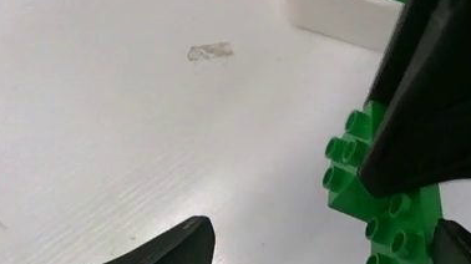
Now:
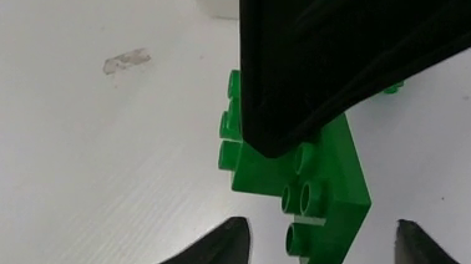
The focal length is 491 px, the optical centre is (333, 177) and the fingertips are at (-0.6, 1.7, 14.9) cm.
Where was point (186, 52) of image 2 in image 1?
[266, 54]
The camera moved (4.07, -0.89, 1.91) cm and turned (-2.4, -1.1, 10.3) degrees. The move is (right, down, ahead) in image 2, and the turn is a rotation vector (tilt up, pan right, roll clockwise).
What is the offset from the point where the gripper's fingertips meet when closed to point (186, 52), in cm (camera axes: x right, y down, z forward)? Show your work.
Same point in image 1: (266, 54)
Lens distortion: small
Corrected for the turn = (266, 54) rotated by (2.4, 1.1, -10.3) degrees = (252, 46)
Parallax in x = 252 - 186 = 66 px
Pixels from centre = 252 - 333 = -81 px
Depth = (focal length * move right - pixels from centre * move ahead) / parallax = (491 * 4.07 - (-81) * 1.91) / 66 = (1998.37 - (-154.71)) / 66 = 2153.08 / 66 = 32.6 cm
Right of the camera = (x - centre x) * depth / focal length = (186 - 333) * 32.6 / 491 = -9.8 cm
Down from the camera = (y - centre y) * depth / focal length = (52 - 177) * 32.6 / 491 = -8.3 cm
From the fingertips = (right, down, depth) - fingertips = (-9.8, -8.3, 32.6) - (-0.6, 1.7, 14.9) = (-9.2, -10.0, 17.7) cm
Between the fingers? no
